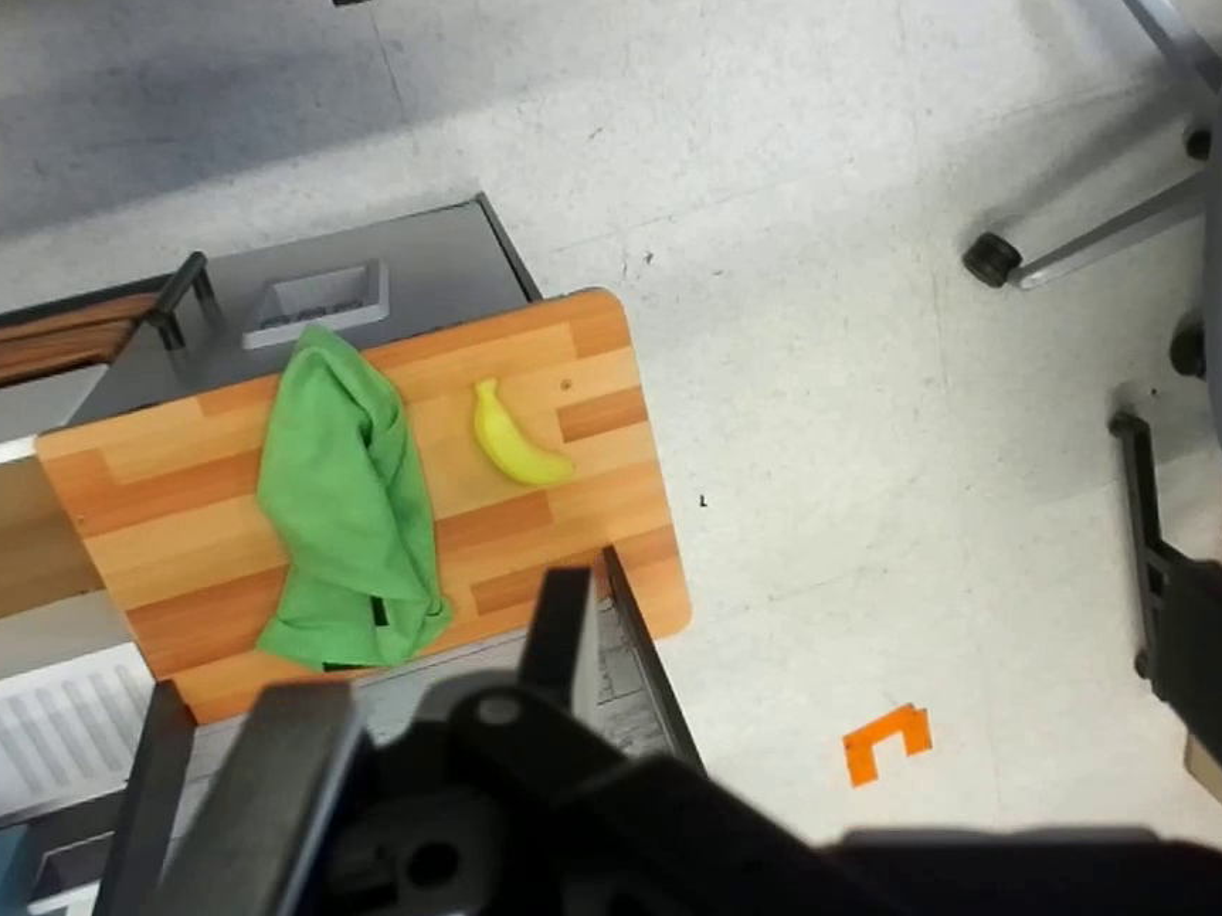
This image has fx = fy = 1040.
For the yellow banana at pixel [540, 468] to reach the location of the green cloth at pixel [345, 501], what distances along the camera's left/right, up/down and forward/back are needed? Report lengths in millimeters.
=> left: 120, down: 22, back: 47
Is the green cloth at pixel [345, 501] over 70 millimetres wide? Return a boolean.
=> True
